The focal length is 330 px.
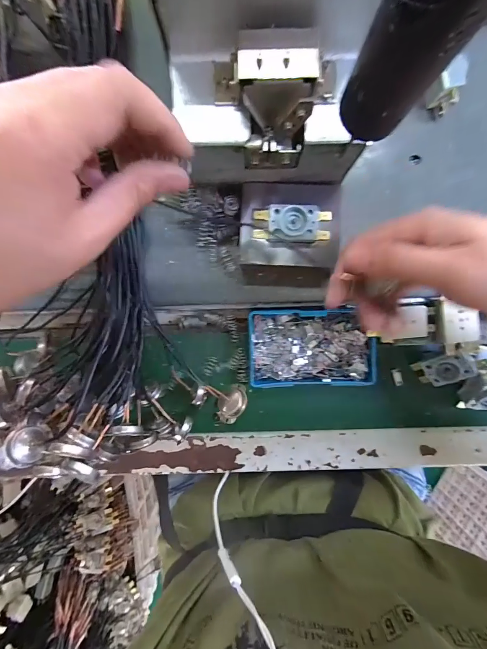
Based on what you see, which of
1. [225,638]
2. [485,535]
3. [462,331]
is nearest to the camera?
[225,638]

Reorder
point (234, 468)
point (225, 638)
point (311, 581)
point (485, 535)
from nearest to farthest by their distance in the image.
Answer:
point (225, 638) < point (311, 581) < point (234, 468) < point (485, 535)

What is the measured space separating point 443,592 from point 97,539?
0.589 m

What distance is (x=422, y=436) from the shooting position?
32.6 cm

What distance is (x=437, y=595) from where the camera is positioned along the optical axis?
231 millimetres

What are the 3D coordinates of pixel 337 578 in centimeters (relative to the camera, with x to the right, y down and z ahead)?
(7.1, 19.3, 24.8)

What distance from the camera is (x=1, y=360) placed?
1.020ft

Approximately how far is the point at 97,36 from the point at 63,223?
219 millimetres

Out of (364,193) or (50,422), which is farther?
(364,193)

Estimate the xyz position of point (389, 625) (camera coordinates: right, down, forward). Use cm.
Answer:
(9.4, 19.3, 20.9)

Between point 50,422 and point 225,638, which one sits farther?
point 50,422

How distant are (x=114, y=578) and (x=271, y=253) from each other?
2.463ft

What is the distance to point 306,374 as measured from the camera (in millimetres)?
315

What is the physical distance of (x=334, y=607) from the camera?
22.9 cm

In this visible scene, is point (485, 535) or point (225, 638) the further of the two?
point (485, 535)

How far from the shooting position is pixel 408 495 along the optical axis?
1.308ft

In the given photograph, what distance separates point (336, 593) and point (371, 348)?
19.2cm

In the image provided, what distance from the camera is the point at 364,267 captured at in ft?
0.644

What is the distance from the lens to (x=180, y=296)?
29.8 cm

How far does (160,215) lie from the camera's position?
28.7 centimetres

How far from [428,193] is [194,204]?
20.3cm

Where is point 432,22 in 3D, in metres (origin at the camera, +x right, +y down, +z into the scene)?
(0.069, -0.111, 0.120)

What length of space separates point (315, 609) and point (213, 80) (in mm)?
358
